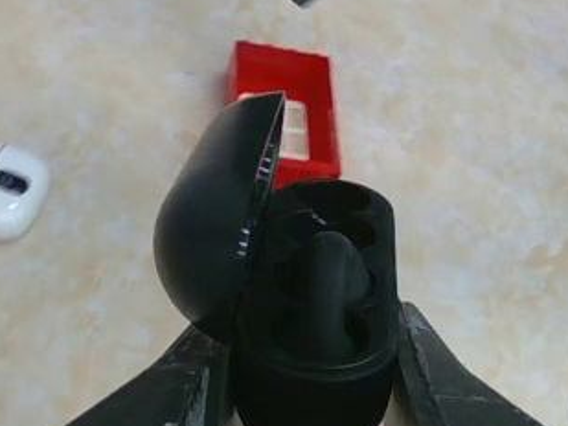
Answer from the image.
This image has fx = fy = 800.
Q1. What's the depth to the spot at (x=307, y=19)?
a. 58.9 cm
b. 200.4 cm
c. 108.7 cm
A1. a. 58.9 cm

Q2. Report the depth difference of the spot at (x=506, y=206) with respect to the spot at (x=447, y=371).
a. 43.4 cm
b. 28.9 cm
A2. a. 43.4 cm

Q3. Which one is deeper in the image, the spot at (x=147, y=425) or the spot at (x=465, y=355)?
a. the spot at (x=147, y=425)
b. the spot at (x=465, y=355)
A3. b. the spot at (x=465, y=355)

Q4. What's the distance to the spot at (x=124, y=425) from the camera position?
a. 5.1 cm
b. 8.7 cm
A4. b. 8.7 cm

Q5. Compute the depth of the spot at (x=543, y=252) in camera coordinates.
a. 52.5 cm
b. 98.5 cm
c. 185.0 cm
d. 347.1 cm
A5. a. 52.5 cm

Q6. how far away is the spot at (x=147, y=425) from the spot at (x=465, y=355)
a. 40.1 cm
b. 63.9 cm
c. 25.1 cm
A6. a. 40.1 cm

